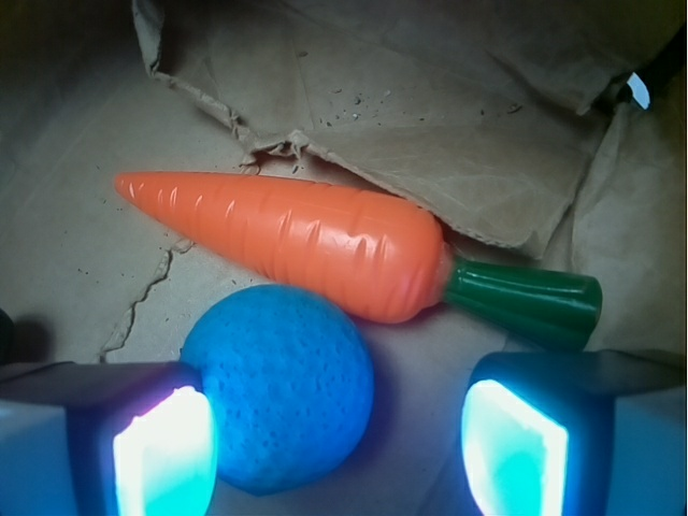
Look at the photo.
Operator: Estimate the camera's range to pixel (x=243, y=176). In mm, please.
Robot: It's roughly 89 millimetres from the lens.
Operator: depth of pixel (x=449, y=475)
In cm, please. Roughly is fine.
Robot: Maybe 8 centimetres.
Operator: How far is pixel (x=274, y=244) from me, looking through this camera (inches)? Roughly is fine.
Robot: Depth: 3 inches.
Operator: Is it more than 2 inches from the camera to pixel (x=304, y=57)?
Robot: yep
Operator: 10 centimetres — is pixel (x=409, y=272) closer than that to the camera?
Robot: yep
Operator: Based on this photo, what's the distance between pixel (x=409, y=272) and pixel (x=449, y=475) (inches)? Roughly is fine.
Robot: They're about 2 inches apart.
